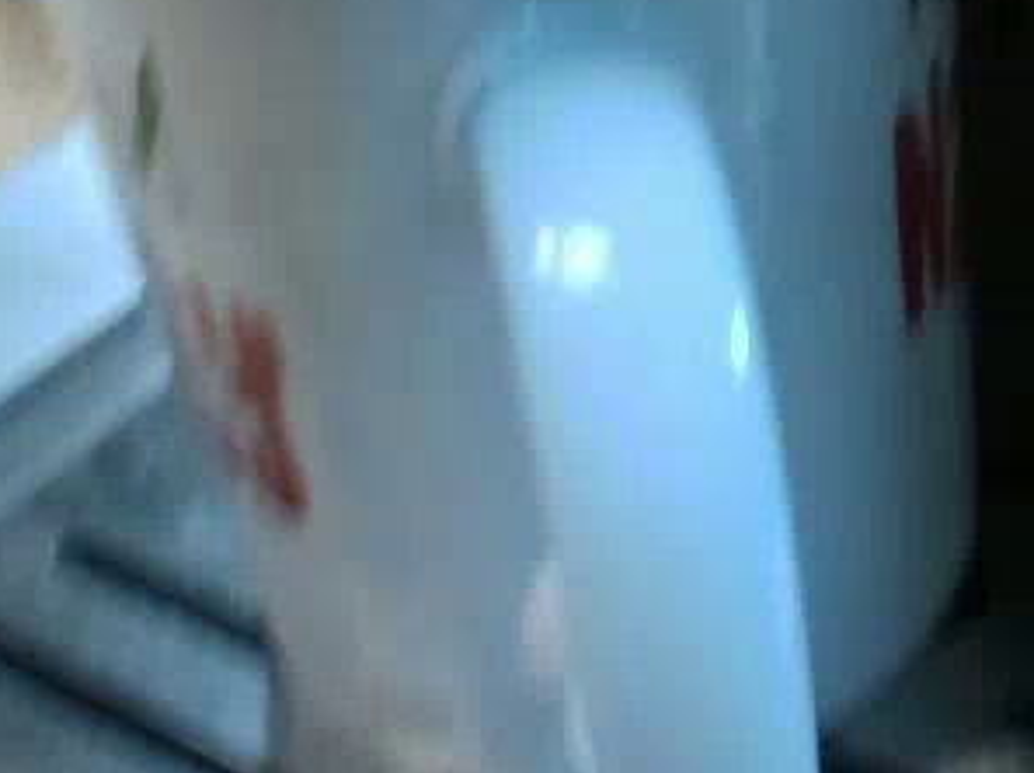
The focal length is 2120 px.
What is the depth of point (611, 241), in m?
0.14
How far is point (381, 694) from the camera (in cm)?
21.0
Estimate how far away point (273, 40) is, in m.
0.16
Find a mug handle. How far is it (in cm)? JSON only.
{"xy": [649, 534], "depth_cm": 13.5}
